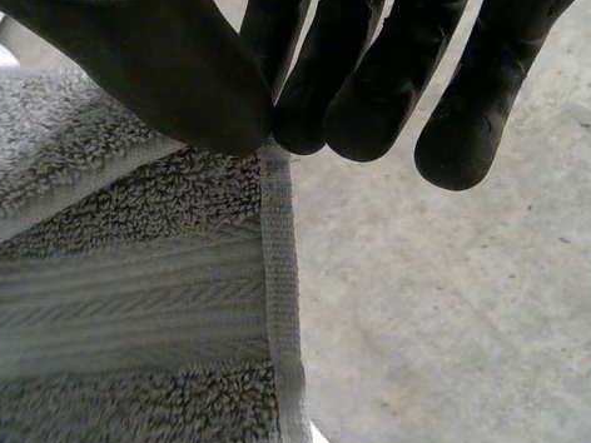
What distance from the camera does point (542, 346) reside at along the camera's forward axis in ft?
2.117

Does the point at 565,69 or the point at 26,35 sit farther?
the point at 26,35

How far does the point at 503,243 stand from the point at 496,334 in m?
0.123

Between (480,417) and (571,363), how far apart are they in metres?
0.140

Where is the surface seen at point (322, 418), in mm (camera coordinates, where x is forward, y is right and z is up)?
(766, 41, -299)

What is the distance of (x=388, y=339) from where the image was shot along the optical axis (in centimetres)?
71.9

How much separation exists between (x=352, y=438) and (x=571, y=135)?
0.524 meters

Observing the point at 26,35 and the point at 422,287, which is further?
the point at 26,35

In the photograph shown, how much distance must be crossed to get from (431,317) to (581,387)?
0.657 ft

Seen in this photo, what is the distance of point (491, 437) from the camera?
2.230ft

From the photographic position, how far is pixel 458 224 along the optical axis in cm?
67.0

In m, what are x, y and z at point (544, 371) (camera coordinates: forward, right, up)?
(0.647, 0.323, -0.194)

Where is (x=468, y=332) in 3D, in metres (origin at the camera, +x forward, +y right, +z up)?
(0.678, 0.236, -0.150)

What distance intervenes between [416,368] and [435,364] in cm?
2.7

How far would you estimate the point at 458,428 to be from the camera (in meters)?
0.694

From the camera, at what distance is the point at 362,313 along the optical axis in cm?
72.9

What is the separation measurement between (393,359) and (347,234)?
191 mm

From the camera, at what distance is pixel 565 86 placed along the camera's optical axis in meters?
0.611

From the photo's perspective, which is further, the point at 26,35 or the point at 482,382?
the point at 26,35

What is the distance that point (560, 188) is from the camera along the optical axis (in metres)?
0.621

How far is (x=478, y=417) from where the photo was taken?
68.3 cm
